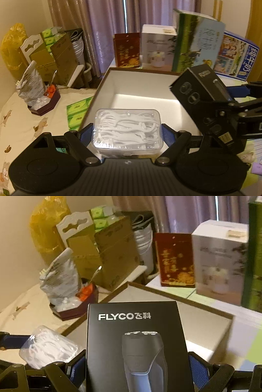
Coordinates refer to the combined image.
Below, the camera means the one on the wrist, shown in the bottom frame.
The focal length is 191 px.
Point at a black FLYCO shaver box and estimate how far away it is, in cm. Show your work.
Position in the image: (136, 349)
Endpoints: (86, 358), (187, 355)
Size in the image = sqrt((187 - 86)^2 + (358 - 355)^2) = 101 px
Real size: about 6.2 cm
Distance = focal length * real size / size in the image = 191 * 6.2 / 101 = 11.7 cm
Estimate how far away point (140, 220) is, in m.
1.318
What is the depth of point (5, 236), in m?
1.120
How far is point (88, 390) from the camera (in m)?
0.100
